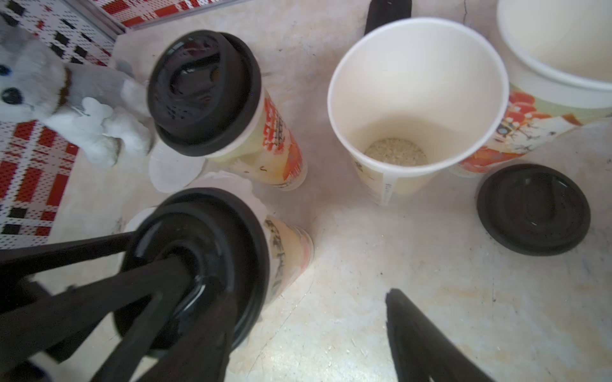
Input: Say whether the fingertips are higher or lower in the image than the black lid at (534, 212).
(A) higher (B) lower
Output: (B) lower
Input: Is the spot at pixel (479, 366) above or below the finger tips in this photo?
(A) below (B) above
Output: (A) below
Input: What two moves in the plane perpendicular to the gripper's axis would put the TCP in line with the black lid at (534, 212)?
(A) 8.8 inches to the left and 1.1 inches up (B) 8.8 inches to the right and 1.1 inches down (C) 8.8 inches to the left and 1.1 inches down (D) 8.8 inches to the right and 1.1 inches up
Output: (B) 8.8 inches to the right and 1.1 inches down
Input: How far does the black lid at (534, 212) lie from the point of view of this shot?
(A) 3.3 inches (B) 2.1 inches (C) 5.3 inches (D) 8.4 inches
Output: (D) 8.4 inches
